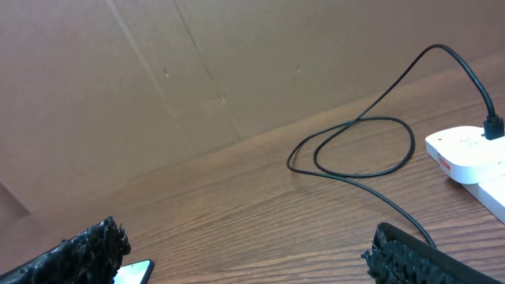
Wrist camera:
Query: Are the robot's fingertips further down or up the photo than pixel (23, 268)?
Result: Up
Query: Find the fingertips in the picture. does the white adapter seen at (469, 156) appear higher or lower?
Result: Higher
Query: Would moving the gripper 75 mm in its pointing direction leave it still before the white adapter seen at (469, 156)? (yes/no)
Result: Yes
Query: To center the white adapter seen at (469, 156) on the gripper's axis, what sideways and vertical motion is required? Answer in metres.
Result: Right 0.214 m / down 0.046 m
